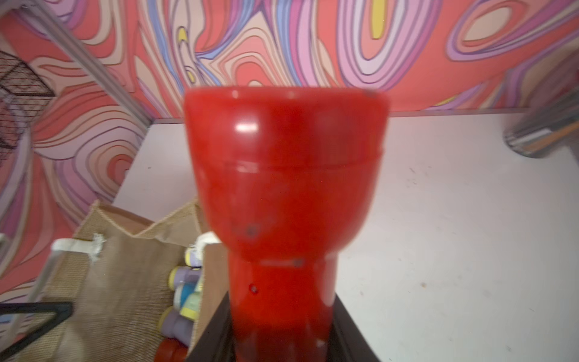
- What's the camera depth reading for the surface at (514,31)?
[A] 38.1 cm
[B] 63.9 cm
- [A] 38.1 cm
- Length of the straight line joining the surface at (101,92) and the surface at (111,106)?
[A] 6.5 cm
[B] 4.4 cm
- [B] 4.4 cm
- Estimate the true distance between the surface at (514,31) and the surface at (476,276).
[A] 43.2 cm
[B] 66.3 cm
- [A] 43.2 cm
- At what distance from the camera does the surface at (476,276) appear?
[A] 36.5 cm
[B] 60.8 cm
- [A] 36.5 cm
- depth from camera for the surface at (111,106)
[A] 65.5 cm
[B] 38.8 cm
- [A] 65.5 cm
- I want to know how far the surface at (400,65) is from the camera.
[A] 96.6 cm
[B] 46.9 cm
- [B] 46.9 cm
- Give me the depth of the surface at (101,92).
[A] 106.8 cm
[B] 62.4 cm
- [B] 62.4 cm
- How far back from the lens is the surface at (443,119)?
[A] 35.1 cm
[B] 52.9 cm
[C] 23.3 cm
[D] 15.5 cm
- [B] 52.9 cm
